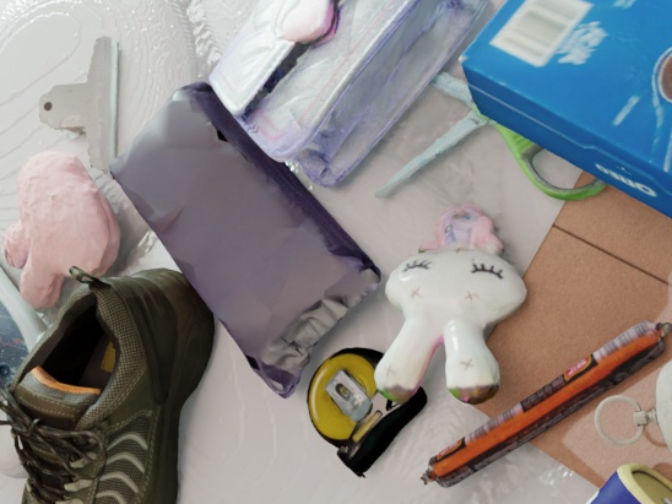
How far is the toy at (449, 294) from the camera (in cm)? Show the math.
Edges: (467, 207), (468, 404)
Actual span: about 10.7 cm
Span in pixels = sqrt((468 - 467)^2 + (404 - 207)^2) = 197 px
Focal length: about 1130 px
Depth = focal length * actual span / span in pixels = 1130 * 10.7 / 197 = 61.4 cm
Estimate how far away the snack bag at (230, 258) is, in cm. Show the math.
Edges: (144, 128), (328, 332)
Actual span: about 17.1 cm
Span in pixels = sqrt((328 - 144)^2 + (332 - 128)^2) = 275 px
Depth = focal length * actual span / span in pixels = 1130 * 17.1 / 275 = 70.3 cm
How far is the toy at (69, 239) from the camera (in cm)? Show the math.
Edges: (53, 150), (53, 308)
Actual span: about 11.2 cm
Span in pixels = 308 - 150 = 158 px
Depth = focal length * actual span / span in pixels = 1130 * 11.2 / 158 = 80.1 cm
